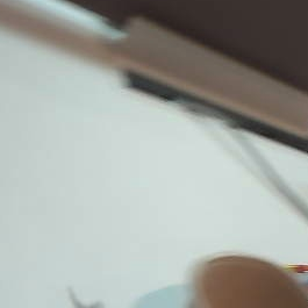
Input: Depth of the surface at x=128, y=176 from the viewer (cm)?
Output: 47.8cm
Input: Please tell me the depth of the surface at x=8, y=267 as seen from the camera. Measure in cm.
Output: 33.4cm
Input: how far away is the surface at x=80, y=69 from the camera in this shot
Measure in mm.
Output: 609mm
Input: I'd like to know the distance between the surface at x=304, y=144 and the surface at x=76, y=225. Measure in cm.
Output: 49.6cm
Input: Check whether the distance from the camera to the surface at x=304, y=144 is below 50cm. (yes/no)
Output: no
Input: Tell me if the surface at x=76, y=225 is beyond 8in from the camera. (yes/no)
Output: yes
